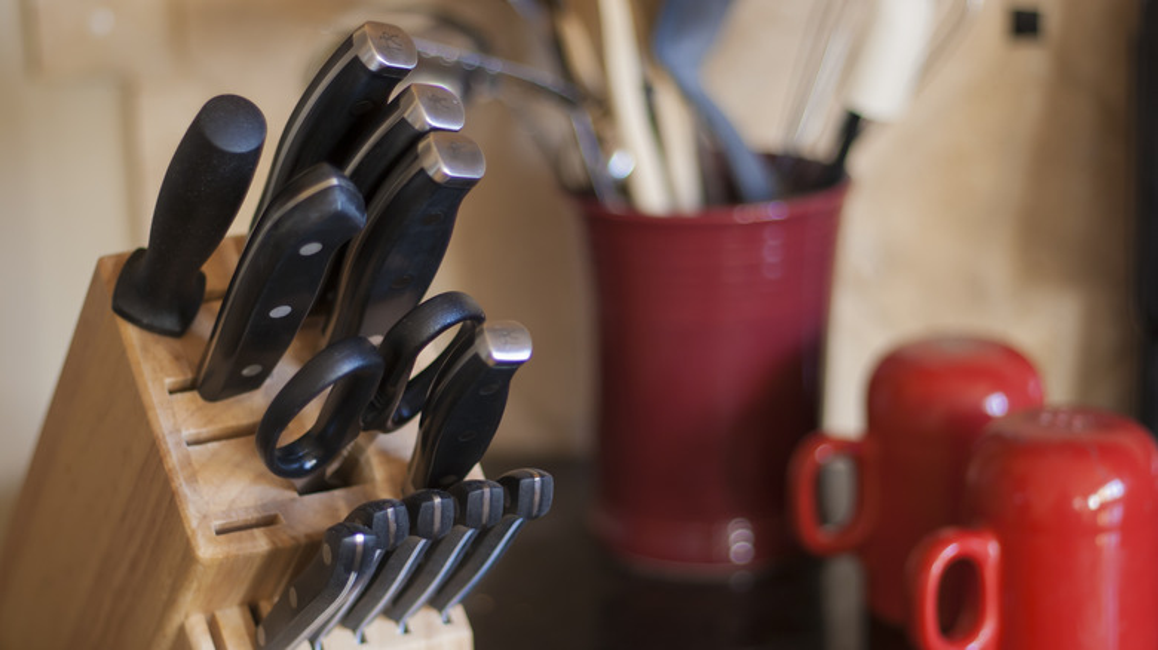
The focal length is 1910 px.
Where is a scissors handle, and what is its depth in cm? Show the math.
Pixel: (334, 416)
Edge pixels: (272, 471), (371, 343)
Size in the image = √((371 - 272)² + (471 - 343)²) = 162 px
True size ≈ 6.0 cm
Distance from the camera = focal length · true size / size in the image = 1910 · 6.0 / 162 = 70.7 cm
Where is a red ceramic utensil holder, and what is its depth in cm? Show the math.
Pixel: (705, 374)
Edge pixels: (676, 573), (732, 208)
Size in the image = √((732 - 676)² + (573 - 208)²) = 369 px
True size ≈ 20.5 cm
Distance from the camera = focal length · true size / size in the image = 1910 · 20.5 / 369 = 106.1 cm
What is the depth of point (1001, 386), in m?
0.974
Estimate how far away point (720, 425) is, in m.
1.058
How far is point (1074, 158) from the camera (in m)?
1.180
